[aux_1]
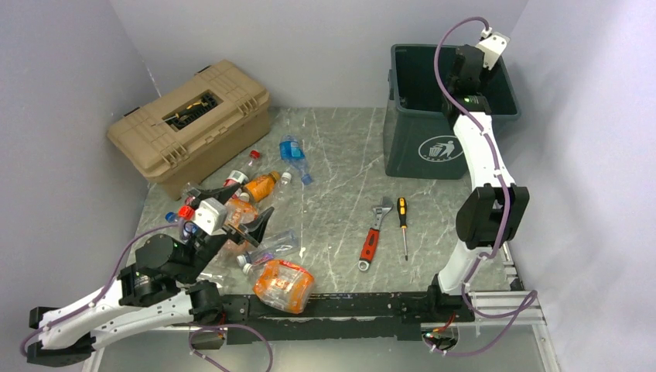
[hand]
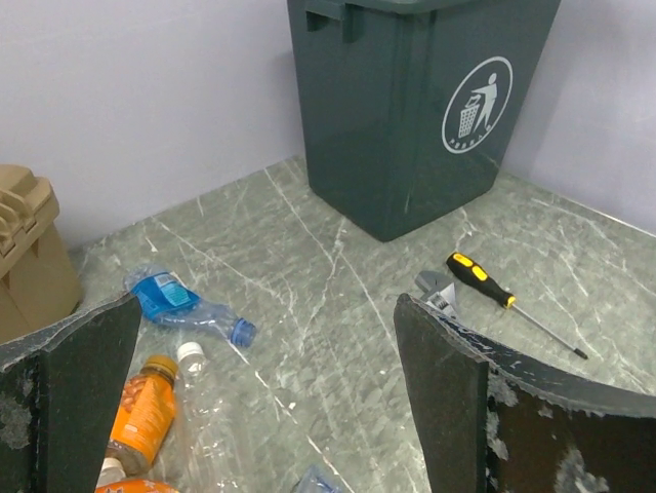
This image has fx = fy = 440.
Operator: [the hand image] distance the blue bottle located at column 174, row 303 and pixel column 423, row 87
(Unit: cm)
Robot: approximately 40.2 centimeters
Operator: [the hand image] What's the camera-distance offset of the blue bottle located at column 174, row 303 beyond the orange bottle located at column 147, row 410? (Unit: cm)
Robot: approximately 13.7 centimeters
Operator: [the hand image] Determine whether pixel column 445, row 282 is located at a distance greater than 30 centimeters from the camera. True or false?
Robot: true
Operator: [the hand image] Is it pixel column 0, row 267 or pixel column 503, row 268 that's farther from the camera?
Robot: pixel column 503, row 268
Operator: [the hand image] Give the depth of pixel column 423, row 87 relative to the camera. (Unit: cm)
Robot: approximately 52.6 centimeters
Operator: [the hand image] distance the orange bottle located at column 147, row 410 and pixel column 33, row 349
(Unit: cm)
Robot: approximately 38.0 centimeters
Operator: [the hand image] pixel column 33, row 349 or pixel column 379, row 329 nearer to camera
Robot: pixel column 33, row 349
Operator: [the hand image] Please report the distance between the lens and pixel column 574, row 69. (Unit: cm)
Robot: approximately 73.8 centimeters
